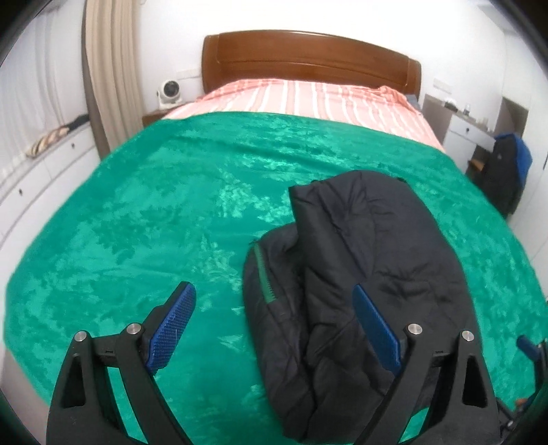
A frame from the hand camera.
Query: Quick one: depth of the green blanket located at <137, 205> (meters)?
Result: 0.407m.
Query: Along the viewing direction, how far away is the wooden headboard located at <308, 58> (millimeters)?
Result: 1275mm.
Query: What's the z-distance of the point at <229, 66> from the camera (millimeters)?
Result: 1367mm.
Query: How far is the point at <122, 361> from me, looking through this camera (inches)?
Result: 1.8in.
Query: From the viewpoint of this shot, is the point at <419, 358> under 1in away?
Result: No.
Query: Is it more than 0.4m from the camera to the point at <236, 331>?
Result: No.
